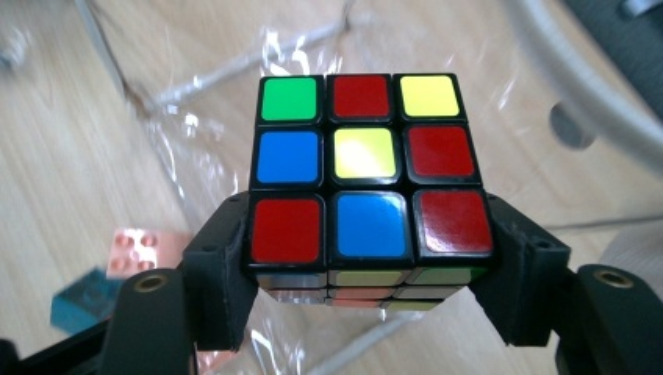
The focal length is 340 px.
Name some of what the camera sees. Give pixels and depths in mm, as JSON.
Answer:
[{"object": "cube", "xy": [365, 167], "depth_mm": 84}]

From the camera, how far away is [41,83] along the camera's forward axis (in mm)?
264

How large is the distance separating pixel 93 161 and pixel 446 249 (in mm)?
275

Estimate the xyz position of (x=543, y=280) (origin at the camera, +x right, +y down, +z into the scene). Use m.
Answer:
(0.042, 0.018, 0.066)

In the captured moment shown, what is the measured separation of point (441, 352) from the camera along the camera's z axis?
0.836ft

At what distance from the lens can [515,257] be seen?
69 mm

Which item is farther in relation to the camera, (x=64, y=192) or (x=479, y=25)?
(x=479, y=25)

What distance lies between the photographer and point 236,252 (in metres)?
0.073

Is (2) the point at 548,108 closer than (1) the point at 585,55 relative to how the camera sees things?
Yes

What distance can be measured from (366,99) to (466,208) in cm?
3.9

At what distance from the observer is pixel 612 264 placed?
29.1cm

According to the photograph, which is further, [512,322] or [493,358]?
[493,358]

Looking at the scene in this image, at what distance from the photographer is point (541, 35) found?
341mm

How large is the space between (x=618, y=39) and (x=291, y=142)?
1.605m

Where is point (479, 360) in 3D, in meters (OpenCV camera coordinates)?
(0.114, 0.131, 0.257)

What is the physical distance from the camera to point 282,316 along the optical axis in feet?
0.807

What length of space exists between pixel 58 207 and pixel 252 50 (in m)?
0.192

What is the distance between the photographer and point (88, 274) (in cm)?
22.1
